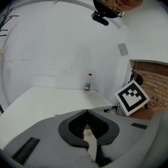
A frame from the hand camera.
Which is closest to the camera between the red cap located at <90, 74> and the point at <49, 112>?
The closer one is the point at <49, 112>.

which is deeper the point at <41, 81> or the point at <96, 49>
Looks like the point at <96, 49>.

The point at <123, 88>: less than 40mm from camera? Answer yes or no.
No

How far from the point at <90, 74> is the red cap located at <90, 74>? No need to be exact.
Approximately 4mm.

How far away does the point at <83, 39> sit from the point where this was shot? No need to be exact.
Roughly 488mm.

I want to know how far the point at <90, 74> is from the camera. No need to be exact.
Looks like 540mm.

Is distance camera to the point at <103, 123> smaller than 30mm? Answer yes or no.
No

